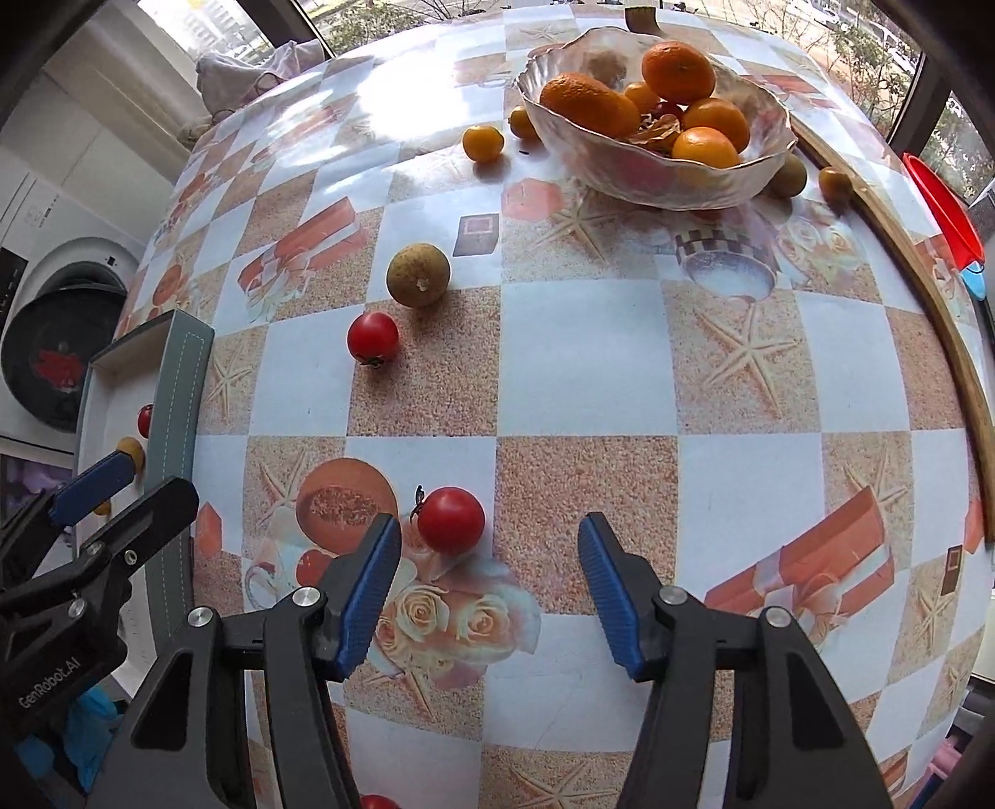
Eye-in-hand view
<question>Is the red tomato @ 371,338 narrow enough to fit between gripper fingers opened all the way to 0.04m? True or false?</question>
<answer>True</answer>
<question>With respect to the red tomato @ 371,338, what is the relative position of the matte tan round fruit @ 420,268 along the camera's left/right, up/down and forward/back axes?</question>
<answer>Right: 0.020m, up: 0.026m, back: 0.006m</answer>
